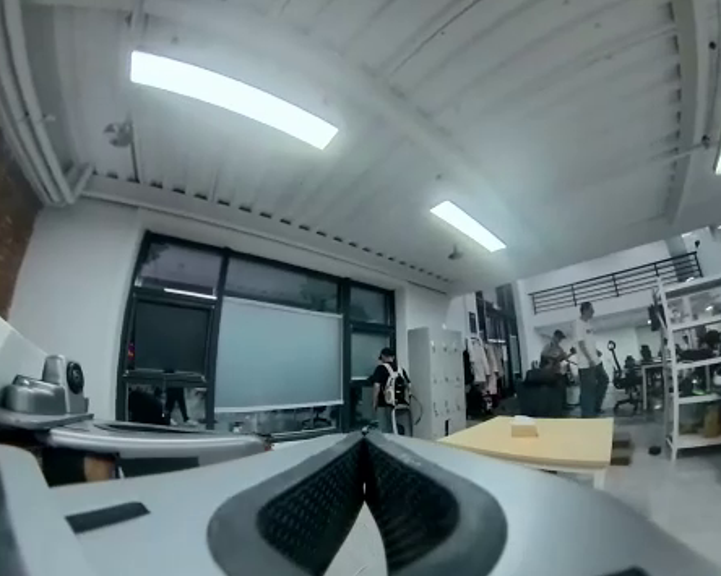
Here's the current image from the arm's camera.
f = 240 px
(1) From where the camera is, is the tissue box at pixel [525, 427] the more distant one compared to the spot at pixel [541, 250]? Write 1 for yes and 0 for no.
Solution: 0
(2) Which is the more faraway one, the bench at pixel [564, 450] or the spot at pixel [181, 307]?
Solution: The spot at pixel [181, 307]
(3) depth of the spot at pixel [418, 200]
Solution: Roughly 7.7 ft
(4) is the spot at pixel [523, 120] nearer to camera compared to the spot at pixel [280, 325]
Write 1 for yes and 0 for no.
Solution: 1
